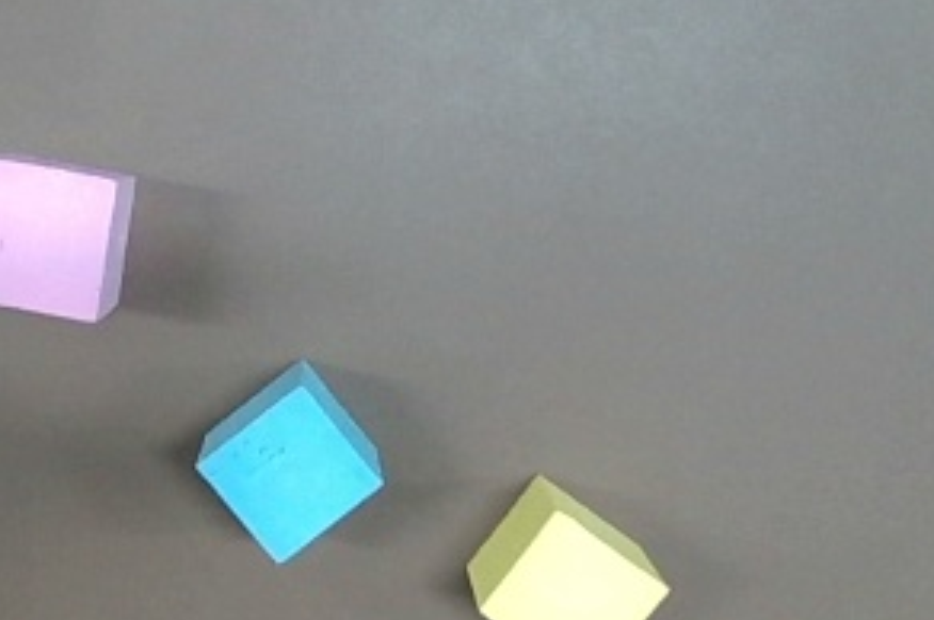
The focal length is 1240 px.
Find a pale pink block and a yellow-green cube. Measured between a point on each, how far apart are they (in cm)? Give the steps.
Pale pink block: at (49, 218), depth ≈ 53.2 cm
Yellow-green cube: at (561, 580), depth ≈ 55.2 cm
Difference in the image plane ≈ 27.5 cm
Depth difference = 55.2 - 53.2 = 2.0 cm
Total distance = sqrt(difference in the image plane^2 + depth difference^2) = sqrt(27.5^2 + 2.0^2) = 27.6 cm
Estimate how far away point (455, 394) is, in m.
0.60
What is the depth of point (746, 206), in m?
0.58
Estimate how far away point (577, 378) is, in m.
0.60
